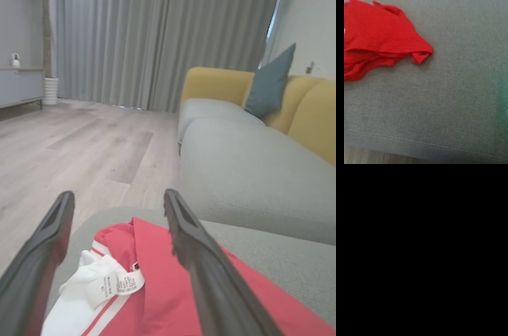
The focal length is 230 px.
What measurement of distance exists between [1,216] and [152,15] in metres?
3.390

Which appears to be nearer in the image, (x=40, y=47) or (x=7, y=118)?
(x=7, y=118)

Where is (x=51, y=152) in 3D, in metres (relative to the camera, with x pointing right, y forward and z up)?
(-0.822, 1.515, 0.113)

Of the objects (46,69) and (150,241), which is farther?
(46,69)

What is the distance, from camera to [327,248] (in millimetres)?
452

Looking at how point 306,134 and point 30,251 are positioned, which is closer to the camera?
point 30,251

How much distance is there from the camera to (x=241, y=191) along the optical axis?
65.2 cm

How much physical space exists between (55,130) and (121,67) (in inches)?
76.08

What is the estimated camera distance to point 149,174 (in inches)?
58.23

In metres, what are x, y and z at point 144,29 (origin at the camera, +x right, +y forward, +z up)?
(-0.328, 3.300, 1.976)

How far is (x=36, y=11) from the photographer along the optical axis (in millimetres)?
2672

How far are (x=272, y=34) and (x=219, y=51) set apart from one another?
0.632 meters

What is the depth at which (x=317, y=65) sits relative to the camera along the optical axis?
80.18 inches

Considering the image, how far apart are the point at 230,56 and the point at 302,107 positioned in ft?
7.416

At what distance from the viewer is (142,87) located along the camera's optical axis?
11.711 ft

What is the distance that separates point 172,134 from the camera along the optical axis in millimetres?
2490

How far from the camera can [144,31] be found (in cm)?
331.2

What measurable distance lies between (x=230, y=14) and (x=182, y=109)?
1652 millimetres

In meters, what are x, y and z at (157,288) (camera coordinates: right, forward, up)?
(-0.009, 0.195, -0.104)

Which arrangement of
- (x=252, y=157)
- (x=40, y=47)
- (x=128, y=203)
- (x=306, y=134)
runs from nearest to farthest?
1. (x=252, y=157)
2. (x=128, y=203)
3. (x=306, y=134)
4. (x=40, y=47)

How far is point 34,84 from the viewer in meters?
2.427

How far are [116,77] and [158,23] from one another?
0.936 metres

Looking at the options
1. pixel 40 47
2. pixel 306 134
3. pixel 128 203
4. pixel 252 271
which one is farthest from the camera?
pixel 40 47
